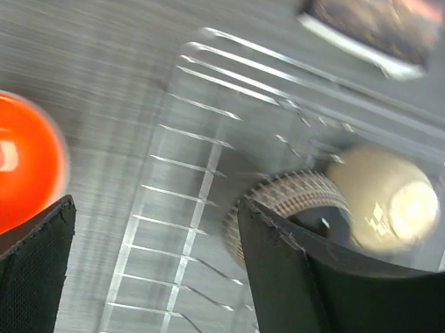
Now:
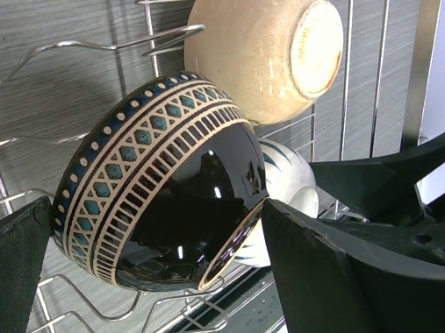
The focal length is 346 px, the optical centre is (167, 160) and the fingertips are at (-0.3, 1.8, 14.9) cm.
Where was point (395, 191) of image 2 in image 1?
out of view
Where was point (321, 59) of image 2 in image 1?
[415, 217]
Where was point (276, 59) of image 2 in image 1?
[380, 203]
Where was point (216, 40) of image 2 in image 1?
[348, 177]
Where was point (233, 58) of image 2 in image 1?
[355, 192]
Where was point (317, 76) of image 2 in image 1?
[408, 226]
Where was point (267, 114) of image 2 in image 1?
[365, 237]
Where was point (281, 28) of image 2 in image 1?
[390, 185]
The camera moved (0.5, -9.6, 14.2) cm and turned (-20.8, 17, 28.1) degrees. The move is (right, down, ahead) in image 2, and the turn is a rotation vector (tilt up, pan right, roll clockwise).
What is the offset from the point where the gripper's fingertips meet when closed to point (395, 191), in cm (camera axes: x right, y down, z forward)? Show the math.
In image 1: out of view, so can't triangulate
Depth: about 28.9 cm
Right of the camera: about 19.3 cm
Down from the camera: about 2.6 cm
Offset = (right, down, depth) - fingertips = (19.3, 2.6, 28.9) - (-0.3, 1.8, 14.9) = (19.6, 0.8, 14.0) cm
Would the fingertips close on that exact spot? no
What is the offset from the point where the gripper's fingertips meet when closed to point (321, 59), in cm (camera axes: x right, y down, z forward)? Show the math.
In image 1: (415, 217)
Lens distortion: small
With the camera's turn undone = (415, 217) rotated by (20.8, -17, -28.1) degrees = (265, 4)
Shift in x = 265 - 321 = -56 px
Pixels from centre = 265 - 167 = 98 px
Depth = (focal length * move right - pixels from centre * move ahead) / shift = (346 * 0.5 - 98 * 14.2) / (-56) = (173 - 1391.6) / (-56) = -1218.6 / (-56) = 21.8 cm
Right of the camera: about 9.8 cm
Down from the camera: about -6.5 cm
Offset = (right, down, depth) - fingertips = (9.8, -6.5, 21.8) - (-0.3, 1.8, 14.9) = (10.1, -8.3, 6.9) cm
Would the fingertips close on that exact spot? no
